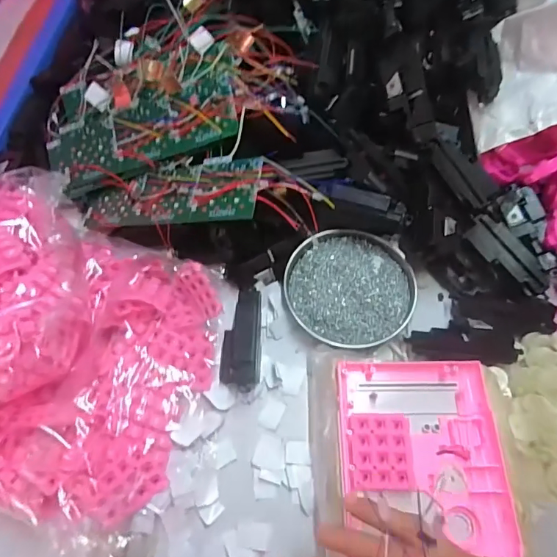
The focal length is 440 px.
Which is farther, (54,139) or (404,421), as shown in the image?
(54,139)

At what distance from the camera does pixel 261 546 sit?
0.38m

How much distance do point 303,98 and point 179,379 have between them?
1.063 feet

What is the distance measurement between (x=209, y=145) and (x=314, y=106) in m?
0.12

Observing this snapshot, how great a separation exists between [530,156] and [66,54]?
2.030 feet

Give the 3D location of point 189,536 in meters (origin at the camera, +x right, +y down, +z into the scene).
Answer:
(-0.078, 0.224, 0.383)

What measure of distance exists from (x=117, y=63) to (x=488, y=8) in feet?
1.44

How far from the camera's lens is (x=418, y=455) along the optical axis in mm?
385

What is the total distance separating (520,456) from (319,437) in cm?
17.3

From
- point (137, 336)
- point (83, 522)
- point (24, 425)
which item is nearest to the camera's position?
point (83, 522)

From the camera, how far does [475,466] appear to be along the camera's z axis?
376mm

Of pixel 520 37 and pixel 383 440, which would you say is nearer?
pixel 383 440

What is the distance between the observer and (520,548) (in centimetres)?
33.8

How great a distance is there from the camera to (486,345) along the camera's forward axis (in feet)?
1.43

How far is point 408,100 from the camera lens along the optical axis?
0.46 m

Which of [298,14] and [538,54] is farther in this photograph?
[298,14]

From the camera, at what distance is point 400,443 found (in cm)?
37.9

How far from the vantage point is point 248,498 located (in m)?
0.40

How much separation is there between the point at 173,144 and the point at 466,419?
400mm

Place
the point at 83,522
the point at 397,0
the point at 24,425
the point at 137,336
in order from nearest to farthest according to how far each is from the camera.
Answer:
the point at 83,522, the point at 24,425, the point at 137,336, the point at 397,0

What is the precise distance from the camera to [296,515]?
0.39 metres

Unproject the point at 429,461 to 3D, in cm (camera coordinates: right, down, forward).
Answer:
(13.1, 15.8, 38.2)

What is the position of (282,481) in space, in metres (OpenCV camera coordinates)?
(0.004, 0.185, 0.402)
